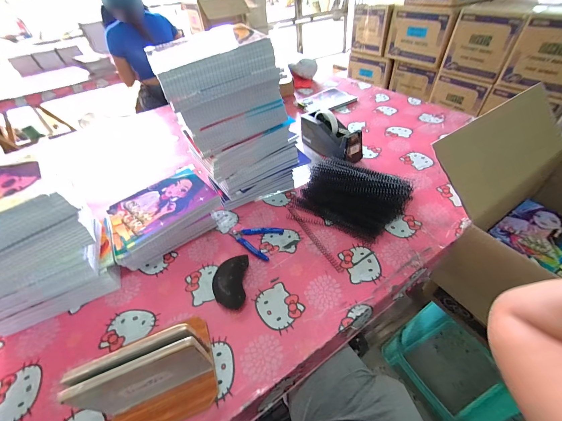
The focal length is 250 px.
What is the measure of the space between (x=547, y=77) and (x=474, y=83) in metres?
0.311

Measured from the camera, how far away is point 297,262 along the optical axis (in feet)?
1.682

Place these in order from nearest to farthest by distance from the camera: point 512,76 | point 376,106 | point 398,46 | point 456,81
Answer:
point 376,106, point 512,76, point 456,81, point 398,46

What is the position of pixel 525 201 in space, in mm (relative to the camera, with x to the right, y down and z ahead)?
(692, -26, 708)

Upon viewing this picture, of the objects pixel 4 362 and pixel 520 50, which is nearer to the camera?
pixel 4 362

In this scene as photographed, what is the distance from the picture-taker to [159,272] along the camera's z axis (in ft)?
1.718

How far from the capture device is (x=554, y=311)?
241mm

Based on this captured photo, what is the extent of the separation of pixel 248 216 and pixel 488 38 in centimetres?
157.9

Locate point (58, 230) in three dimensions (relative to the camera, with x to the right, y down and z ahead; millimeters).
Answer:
(-360, 32, 406)

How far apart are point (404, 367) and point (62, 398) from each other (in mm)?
1079

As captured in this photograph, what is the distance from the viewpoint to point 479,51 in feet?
4.350

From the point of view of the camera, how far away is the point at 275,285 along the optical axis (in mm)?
481

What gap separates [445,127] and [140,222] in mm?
930

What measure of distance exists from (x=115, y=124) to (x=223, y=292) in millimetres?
2205

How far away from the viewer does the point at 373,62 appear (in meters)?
1.892

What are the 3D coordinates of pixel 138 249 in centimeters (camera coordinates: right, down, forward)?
(-27.0, 7.4, 47.6)

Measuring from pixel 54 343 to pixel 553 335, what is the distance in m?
0.698

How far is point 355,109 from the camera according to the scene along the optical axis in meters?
0.960

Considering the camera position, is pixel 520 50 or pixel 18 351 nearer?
pixel 18 351

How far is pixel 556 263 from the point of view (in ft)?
1.952

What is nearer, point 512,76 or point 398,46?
point 512,76

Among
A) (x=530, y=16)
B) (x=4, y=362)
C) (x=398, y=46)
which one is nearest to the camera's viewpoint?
(x=4, y=362)

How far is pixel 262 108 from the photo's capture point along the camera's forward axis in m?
0.523
